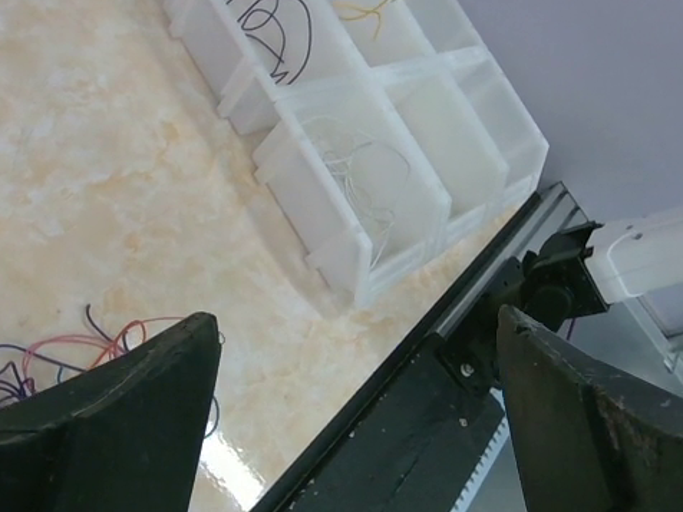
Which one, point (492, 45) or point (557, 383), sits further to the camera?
point (492, 45)

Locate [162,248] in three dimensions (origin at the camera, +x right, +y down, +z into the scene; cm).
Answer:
(-13.8, -0.6, 43.7)

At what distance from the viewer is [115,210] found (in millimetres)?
427

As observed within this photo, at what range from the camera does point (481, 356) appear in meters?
0.576

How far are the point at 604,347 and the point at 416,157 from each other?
0.397 meters

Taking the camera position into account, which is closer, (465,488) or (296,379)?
(296,379)

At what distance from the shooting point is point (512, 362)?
132 millimetres

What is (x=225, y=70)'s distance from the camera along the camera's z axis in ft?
1.612

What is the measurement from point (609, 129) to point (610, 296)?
356 millimetres

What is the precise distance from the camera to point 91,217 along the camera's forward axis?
41.5 centimetres

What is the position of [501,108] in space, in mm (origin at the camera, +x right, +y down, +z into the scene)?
(201, -185, 697)

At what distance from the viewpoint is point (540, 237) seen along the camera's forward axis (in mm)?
741

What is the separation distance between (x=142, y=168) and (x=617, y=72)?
1.957ft

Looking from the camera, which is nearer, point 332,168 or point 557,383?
point 557,383

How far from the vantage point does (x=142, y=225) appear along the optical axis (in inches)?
17.12

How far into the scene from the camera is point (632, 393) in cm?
8.8

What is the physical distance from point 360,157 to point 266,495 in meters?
0.325
